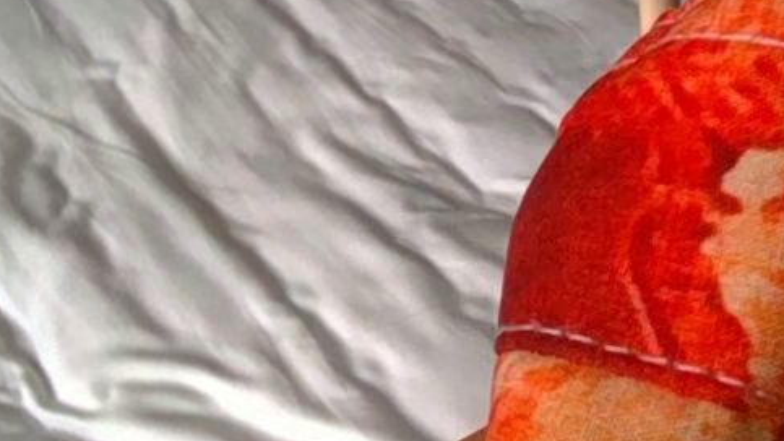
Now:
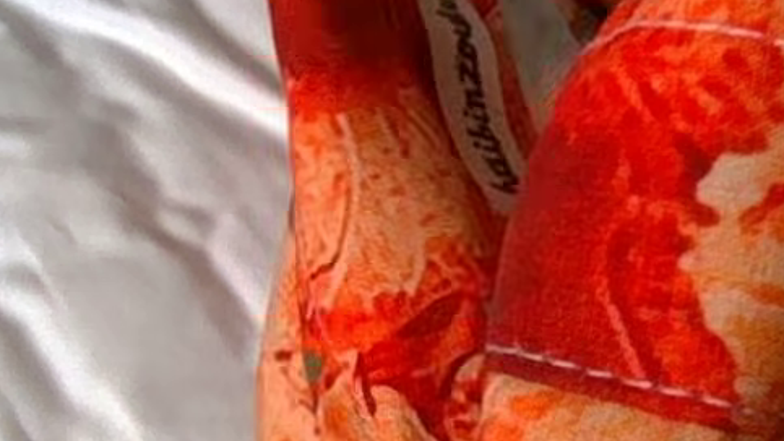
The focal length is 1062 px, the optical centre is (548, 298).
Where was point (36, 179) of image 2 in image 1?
out of view
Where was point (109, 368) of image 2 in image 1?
out of view
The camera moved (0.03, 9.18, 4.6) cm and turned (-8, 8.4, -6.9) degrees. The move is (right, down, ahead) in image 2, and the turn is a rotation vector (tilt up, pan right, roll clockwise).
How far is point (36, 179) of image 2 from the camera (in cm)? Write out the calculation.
Same point in image 1: out of view, so can't triangulate
Depth by eye ≈ 38.3 cm
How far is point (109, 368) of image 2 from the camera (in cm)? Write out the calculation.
Same point in image 1: out of view, so can't triangulate
Depth by eye ≈ 34.9 cm
